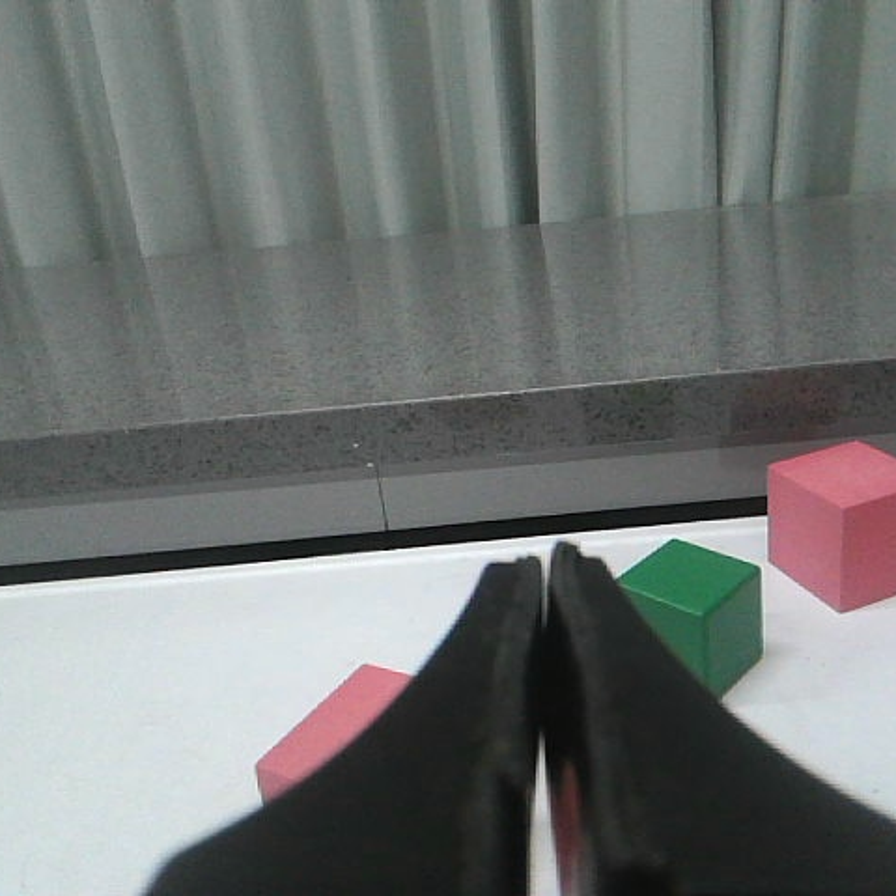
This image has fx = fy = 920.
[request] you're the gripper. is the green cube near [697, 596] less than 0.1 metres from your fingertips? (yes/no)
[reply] No.
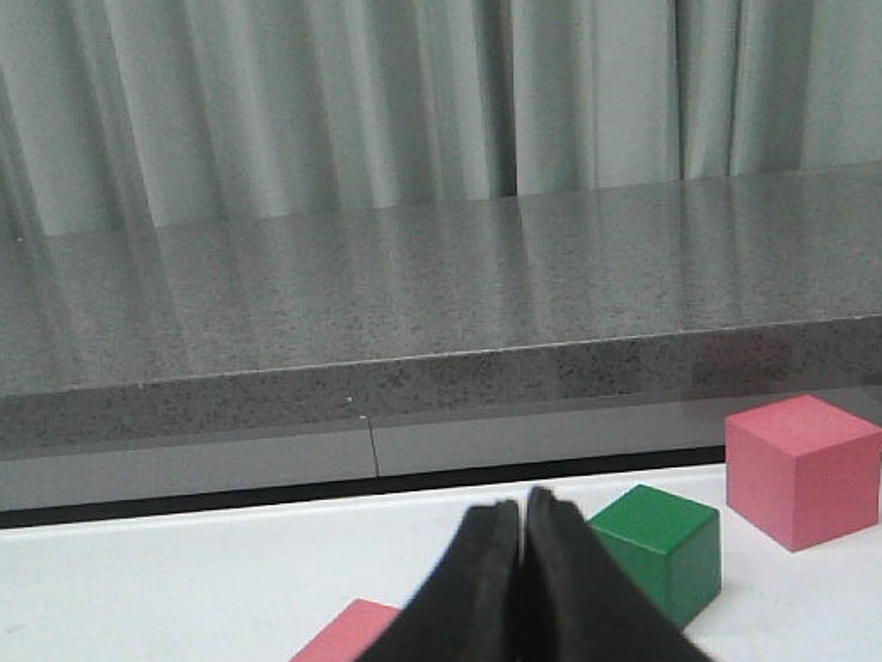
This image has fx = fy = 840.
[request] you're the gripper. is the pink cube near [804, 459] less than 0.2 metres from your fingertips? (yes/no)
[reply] No.
